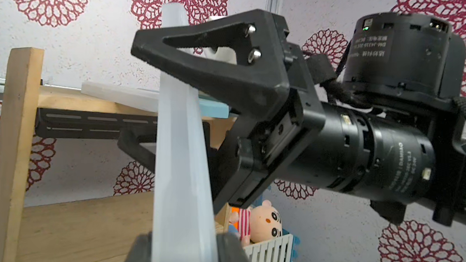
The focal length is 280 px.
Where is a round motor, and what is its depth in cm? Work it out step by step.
Position in the image: (370, 158)
Edge pixels: (351, 193), (369, 115)
Apparent size = √((369 − 351)² + (193 − 115)²) = 80 px
Actual size ≈ 4.8 cm
Distance from the camera = focal length × actual size / apparent size = 280 × 4.8 / 80 = 16.8 cm
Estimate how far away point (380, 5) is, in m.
0.81
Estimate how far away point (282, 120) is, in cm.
15.0
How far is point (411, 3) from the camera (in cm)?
75.1
